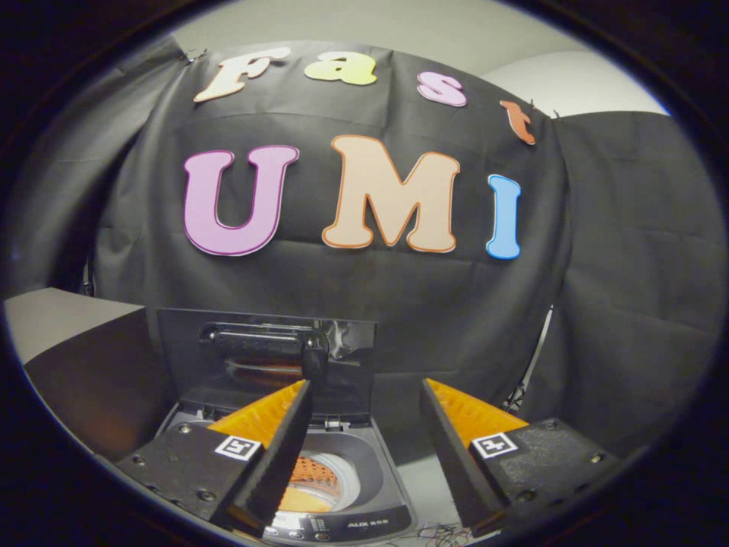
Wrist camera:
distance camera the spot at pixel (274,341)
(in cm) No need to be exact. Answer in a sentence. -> Along the camera's viewing axis, the spot at pixel (274,341) is 30 cm out.
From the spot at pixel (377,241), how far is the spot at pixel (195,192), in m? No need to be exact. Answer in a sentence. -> As the crow flies, the spot at pixel (377,241) to the spot at pixel (195,192) is 0.44 m.
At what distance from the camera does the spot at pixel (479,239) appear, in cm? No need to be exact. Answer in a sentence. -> From where the picture was taken, the spot at pixel (479,239) is about 59 cm away.
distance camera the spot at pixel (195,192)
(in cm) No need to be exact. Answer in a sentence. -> From the lens, the spot at pixel (195,192) is about 43 cm away.
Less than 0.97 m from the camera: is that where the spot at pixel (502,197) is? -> Yes
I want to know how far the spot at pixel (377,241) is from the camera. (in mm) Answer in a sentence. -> Seen from the camera, the spot at pixel (377,241) lies at a depth of 536 mm.
